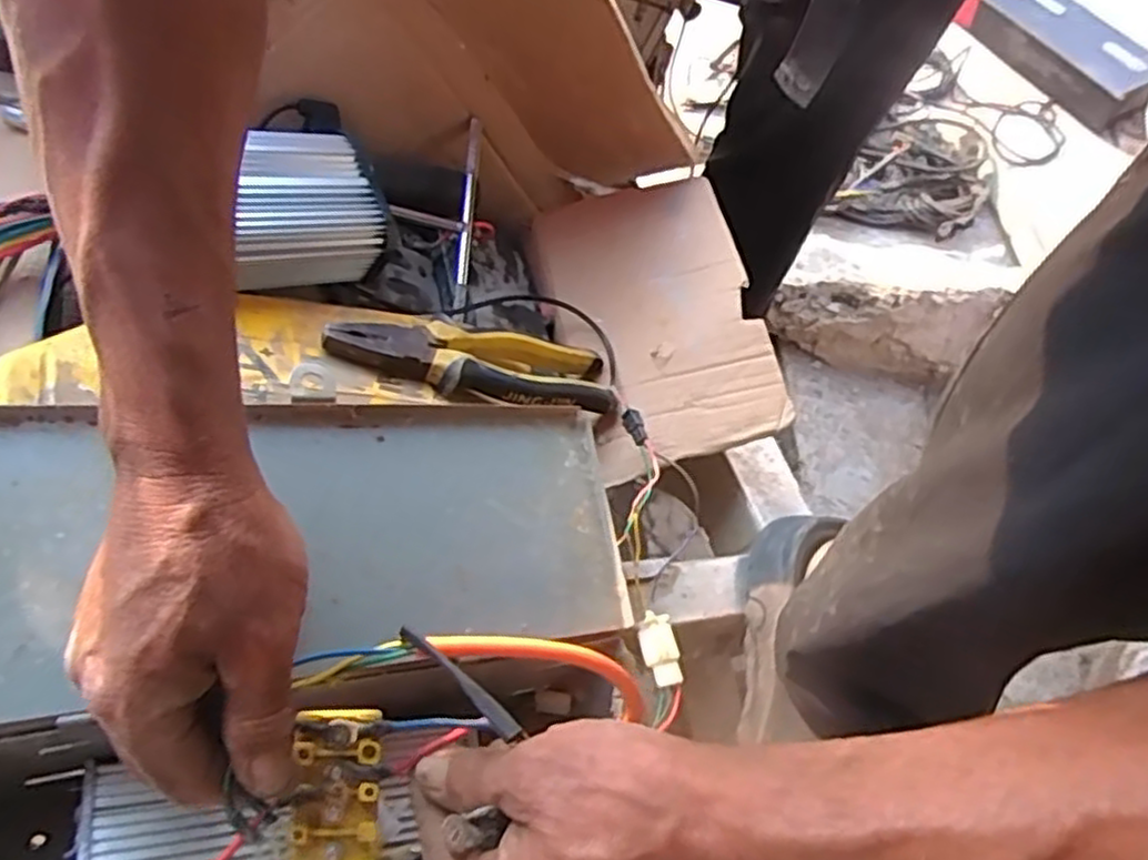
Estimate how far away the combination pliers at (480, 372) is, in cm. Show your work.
Edges: (328, 324), (612, 414)
True span across the line of sight: about 18.5 cm
Apparent span = sqrt((612 - 328)^2 + (414 - 324)^2) = 298 px
Focal length: about 790 px
Distance from the camera = focal length * true span / apparent span = 790 * 18.5 / 298 = 49.0 cm
